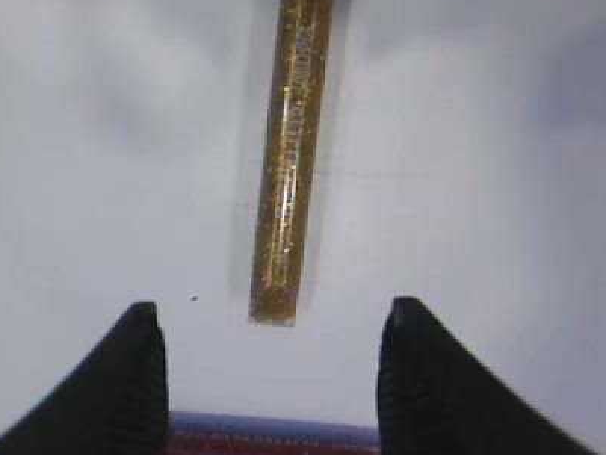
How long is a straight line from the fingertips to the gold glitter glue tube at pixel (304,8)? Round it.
9 cm
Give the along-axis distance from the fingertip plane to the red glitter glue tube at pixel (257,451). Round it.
7 cm
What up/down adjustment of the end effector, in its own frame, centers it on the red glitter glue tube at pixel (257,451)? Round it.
10 cm down
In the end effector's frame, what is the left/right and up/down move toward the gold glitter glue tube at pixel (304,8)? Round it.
1 cm right / 3 cm up
